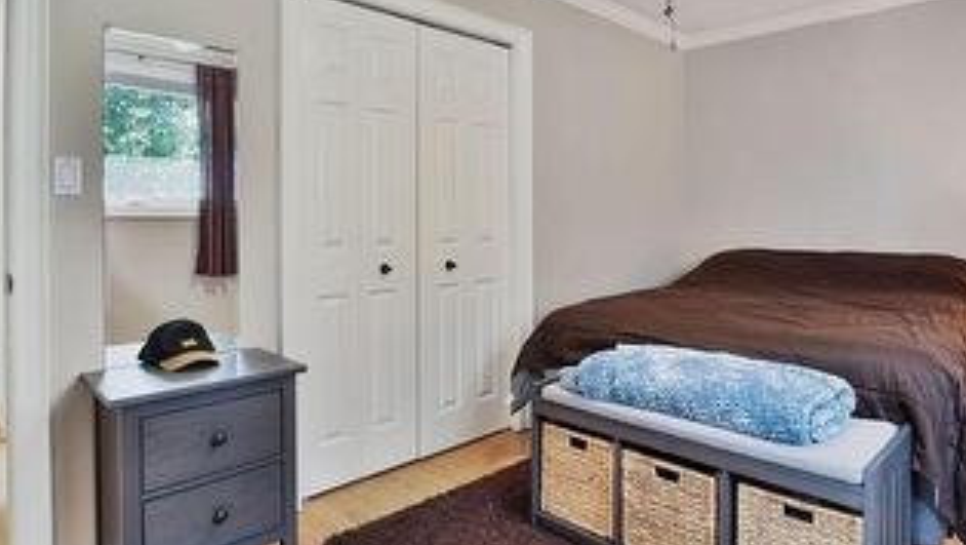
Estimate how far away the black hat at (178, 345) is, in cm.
191.8
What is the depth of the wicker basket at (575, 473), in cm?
207.6
